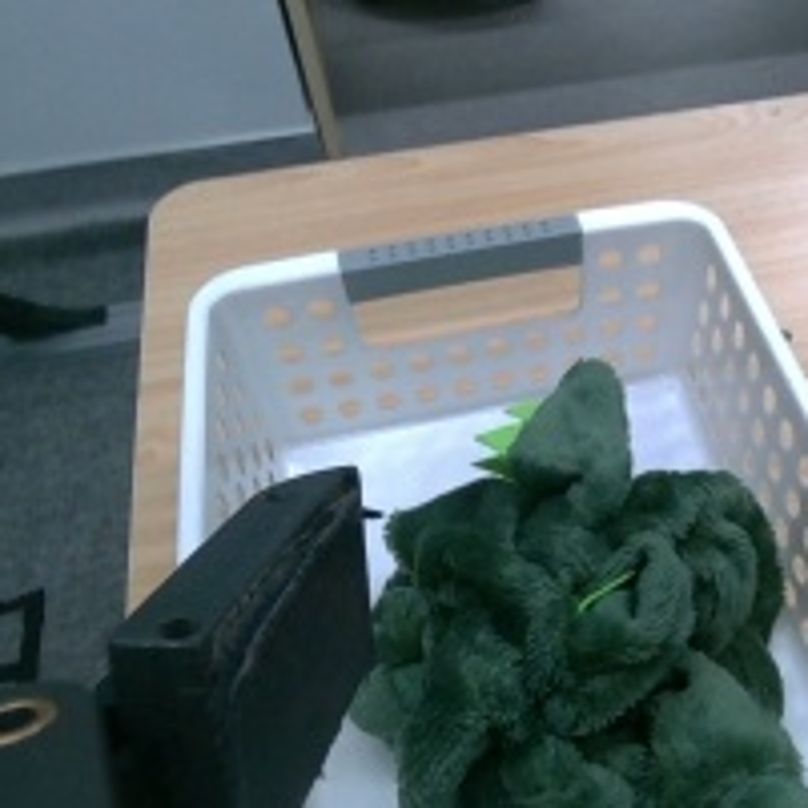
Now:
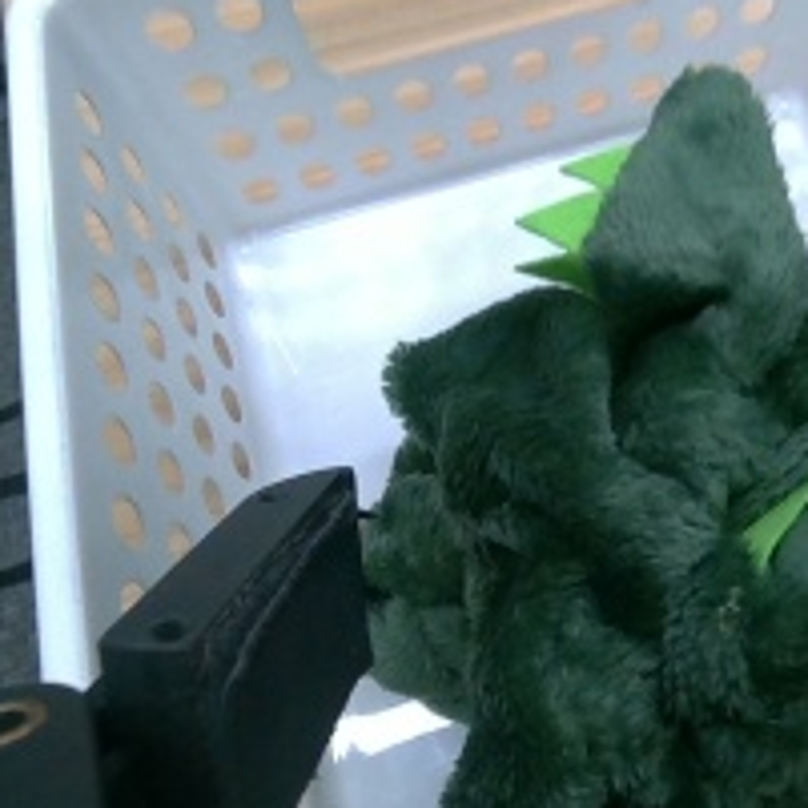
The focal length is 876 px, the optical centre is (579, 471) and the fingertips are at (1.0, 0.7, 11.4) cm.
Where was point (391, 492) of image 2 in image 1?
[383, 598]
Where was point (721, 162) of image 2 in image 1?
[590, 410]
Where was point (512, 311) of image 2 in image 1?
[467, 490]
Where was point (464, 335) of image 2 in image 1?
[438, 503]
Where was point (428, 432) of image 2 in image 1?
[408, 558]
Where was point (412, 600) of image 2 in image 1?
[389, 664]
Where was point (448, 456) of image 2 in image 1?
[420, 559]
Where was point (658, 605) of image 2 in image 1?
[525, 627]
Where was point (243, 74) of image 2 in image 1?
[314, 344]
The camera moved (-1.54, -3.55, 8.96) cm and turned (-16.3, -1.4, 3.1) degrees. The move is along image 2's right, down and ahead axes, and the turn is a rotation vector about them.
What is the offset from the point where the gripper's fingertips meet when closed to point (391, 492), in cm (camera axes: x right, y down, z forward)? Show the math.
In image 1: (383, 598)
Lens distortion: small
With the camera's turn undone = (383, 598) rotated by (16.3, 1.4, -3.1) degrees = (406, 357)
Parallax in y = 357 - 492 = -135 px
Pixels from centre = 357 - 471 = -114 px
Depth = (focal length · move down - pixels from centre · move ahead) / parallax = (876 · (-3.55) - (-114) · 8.96) / (-135) = (-3109.8 - (-1021.44)) / (-135) = -2088.36 / (-135) = 15.5 cm
Right of the camera = (x - centre x) · depth / focal length = (391 - 579) · 15.5 / 876 = -3.3 cm
Down from the camera = (y - centre y) · depth / focal length = (492 - 471) · 15.5 / 876 = 0.4 cm
From the fingertips = (right, down, depth) - fingertips = (-3.3, 0.4, 15.5) - (1.0, 0.7, 11.4) = (-4.3, -0.3, 4.1) cm
Between the fingers? no
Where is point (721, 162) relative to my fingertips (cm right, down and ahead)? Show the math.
In image 1: (590, 410)
Lens distortion: small
With the camera's turn undone = (590, 410) rotated by (16.3, 1.4, -3.1) degrees = (602, 146)
Parallax in x = 602 - 721 = -119 px
Pixels from centre = 602 - 579 = 23 px
Depth = (focal length · move right - pixels from centre · move ahead) / parallax = (876 · (-1.54) - 23 · 8.96) / (-119) = (-1349.04 - 206.08) / (-119) = -1555.12 / (-119) = 13.1 cm
Right of the camera = (x - centre x) · depth / focal length = (721 - 579) · 13.1 / 876 = 2.1 cm
Down from the camera = (y - centre y) · depth / focal length = (162 - 471) · 13.1 / 876 = -4.6 cm
From the fingertips = (right, down, depth) - fingertips = (2.1, -4.6, 13.1) - (1.0, 0.7, 11.4) = (1.1, -5.3, 1.7) cm
Between the fingers? no
